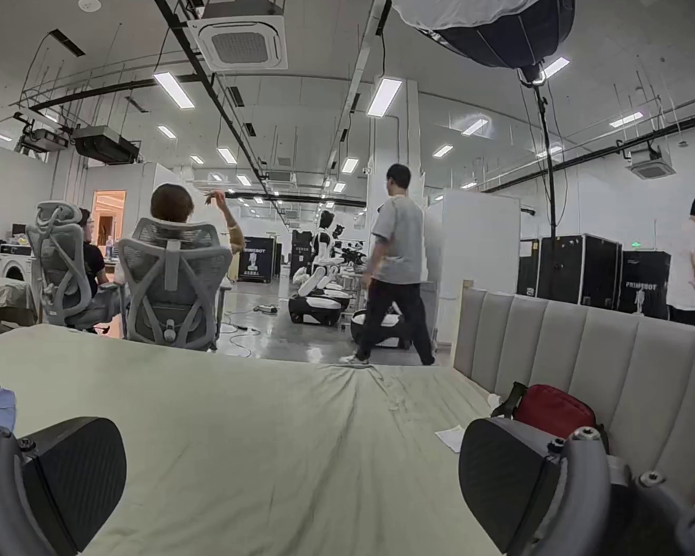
Prompt: Based on this photo, what's the distance between pixel (510, 52) and pixel (258, 248)?
[1] 11 feet
[2] 23 feet
Response: [2] 23 feet

Prompt: Figure out whether pixel (369, 198) or pixel (510, 52) is nearer the camera.
[1] pixel (510, 52)
[2] pixel (369, 198)
Response: [1] pixel (510, 52)

Prompt: From this vantage point, how far off is pixel (96, 173)?
[1] 12 feet
[2] 18 feet
Response: [2] 18 feet

Prompt: How far would I have to move to get from pixel (166, 157) to pixel (96, 173) in a straight line?
[1] 2 feet
[2] 4 feet
[3] 3 feet
[4] 6 feet
Response: [4] 6 feet

Prompt: In terms of distance from the camera, by what margin does pixel (258, 248) exceed pixel (405, 138)?
[1] 2 feet
[2] 4 feet
Response: [2] 4 feet

Prompt: How far is pixel (166, 157) from me, looking through this camera?
[1] 21 feet
[2] 13 feet
Response: [1] 21 feet

